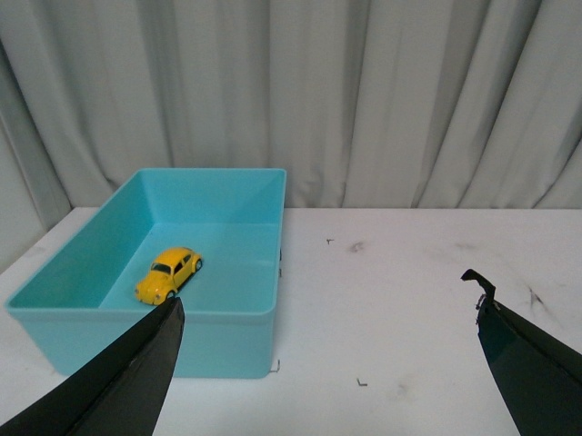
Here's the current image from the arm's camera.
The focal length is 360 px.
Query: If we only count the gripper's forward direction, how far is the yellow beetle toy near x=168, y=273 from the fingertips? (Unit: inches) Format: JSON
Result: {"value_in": 11.1}
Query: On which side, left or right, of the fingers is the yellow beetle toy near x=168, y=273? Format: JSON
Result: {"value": "left"}
